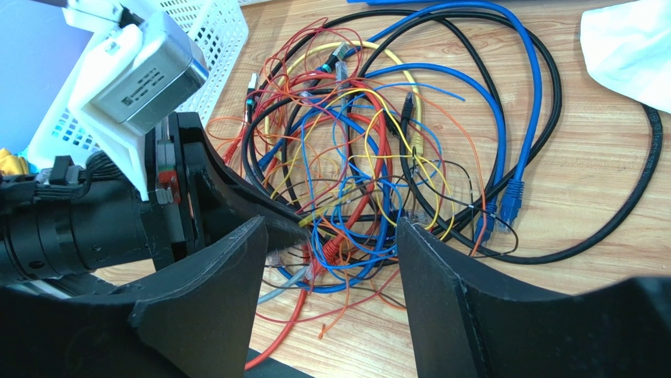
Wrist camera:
1. whats the distance to the red plug at (331, 248) from the gripper fingers
In centimeters, please.
17
